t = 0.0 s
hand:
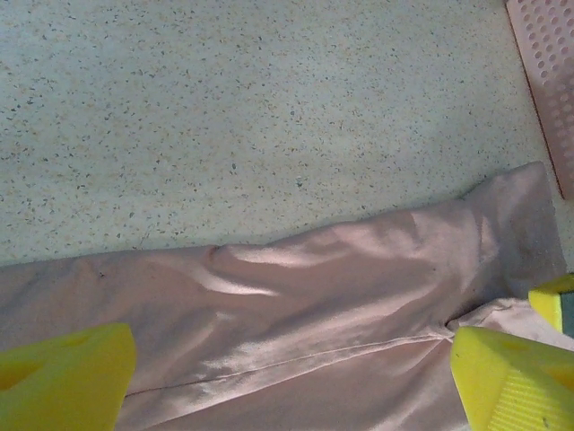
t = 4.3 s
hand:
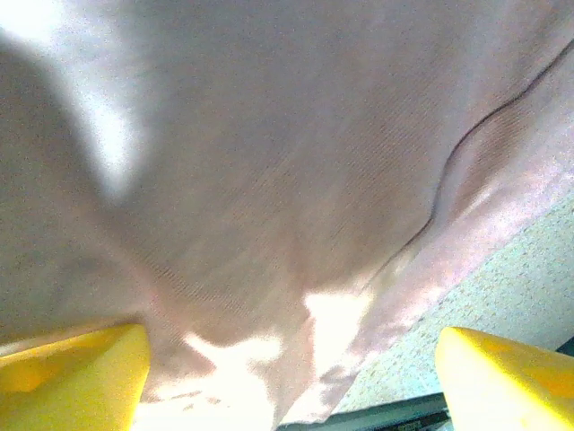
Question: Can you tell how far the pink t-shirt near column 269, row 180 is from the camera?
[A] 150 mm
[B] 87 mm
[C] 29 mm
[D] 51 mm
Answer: [B] 87 mm

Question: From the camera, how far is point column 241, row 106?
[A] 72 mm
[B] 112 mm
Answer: [A] 72 mm

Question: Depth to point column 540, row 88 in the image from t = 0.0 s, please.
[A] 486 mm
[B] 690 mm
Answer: [A] 486 mm

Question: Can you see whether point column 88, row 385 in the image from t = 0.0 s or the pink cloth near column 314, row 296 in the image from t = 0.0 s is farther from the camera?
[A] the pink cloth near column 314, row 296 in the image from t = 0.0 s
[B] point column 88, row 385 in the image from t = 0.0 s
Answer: [A] the pink cloth near column 314, row 296 in the image from t = 0.0 s

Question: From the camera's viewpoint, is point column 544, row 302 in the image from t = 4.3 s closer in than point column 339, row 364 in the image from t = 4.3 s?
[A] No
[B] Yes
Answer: [A] No

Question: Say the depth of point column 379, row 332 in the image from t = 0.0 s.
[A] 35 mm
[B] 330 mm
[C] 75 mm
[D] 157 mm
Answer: [B] 330 mm

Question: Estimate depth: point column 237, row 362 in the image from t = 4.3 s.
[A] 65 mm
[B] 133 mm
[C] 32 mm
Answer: [B] 133 mm

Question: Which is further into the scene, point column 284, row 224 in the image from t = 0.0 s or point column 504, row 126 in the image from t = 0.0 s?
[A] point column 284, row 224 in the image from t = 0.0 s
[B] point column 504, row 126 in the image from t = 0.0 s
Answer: [B] point column 504, row 126 in the image from t = 0.0 s

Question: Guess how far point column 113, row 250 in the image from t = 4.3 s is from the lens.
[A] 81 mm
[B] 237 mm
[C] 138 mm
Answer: [A] 81 mm

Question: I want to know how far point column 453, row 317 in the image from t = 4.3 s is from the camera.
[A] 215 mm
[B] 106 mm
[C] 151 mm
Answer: [A] 215 mm

